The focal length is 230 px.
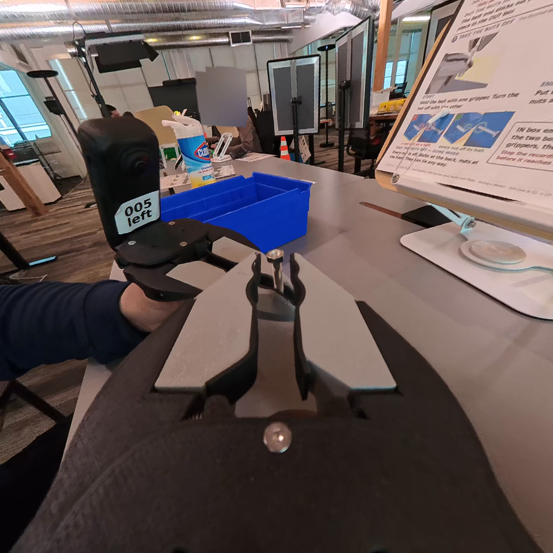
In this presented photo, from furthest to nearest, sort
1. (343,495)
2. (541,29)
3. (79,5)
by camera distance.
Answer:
(79,5), (541,29), (343,495)

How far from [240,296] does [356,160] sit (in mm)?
3779

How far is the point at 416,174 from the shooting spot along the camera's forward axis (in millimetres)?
310

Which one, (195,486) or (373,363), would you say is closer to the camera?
(195,486)

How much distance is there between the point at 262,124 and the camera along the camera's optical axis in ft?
7.04

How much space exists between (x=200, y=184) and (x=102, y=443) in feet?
2.64

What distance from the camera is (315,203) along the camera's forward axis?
0.63 m

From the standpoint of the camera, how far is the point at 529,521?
0.460 ft

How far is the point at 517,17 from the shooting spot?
0.24 metres

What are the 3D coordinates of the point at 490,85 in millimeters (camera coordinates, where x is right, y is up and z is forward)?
(236, 211, 256)

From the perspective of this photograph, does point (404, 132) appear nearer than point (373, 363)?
No

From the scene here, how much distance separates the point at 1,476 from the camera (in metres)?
0.33

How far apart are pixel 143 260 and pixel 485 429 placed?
0.29 m

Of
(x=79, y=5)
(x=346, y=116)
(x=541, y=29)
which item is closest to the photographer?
(x=541, y=29)

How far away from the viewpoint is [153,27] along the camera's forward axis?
4655mm

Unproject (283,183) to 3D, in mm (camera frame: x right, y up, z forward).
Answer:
(16, 197, 493)

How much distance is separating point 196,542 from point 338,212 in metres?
0.58

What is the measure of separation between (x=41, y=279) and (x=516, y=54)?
9.945 ft

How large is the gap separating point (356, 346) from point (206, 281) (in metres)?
0.12

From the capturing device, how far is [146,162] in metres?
0.17

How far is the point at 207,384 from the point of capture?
6.4 centimetres

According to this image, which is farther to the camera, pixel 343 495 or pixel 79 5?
pixel 79 5

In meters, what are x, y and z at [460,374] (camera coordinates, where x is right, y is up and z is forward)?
(0.171, -0.090, 0.216)
